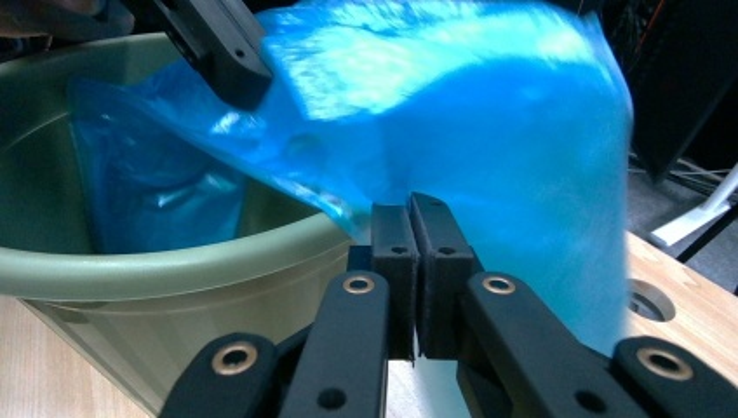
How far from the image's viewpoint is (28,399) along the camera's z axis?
25.2 centimetres

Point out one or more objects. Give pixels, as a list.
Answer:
- bag (507,173)

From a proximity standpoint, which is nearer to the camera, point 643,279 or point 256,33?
point 256,33

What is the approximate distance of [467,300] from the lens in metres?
0.069

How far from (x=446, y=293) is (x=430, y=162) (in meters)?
0.047

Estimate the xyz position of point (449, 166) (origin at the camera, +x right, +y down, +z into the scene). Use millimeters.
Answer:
(24, -13, 113)

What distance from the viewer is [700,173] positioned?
1.621 m

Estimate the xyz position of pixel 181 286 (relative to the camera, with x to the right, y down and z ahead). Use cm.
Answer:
(-4.8, 2.0, 9.6)

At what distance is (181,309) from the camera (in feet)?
0.373

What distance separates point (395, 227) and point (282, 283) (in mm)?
48

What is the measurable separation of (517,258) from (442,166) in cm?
4.0

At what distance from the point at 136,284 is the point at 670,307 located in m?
0.432

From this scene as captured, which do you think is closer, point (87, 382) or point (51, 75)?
point (51, 75)

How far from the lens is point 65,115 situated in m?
0.206

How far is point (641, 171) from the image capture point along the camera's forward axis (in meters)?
1.733

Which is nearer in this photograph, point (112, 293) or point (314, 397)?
point (314, 397)

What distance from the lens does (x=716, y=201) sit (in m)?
1.440

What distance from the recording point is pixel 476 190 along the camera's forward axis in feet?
0.382
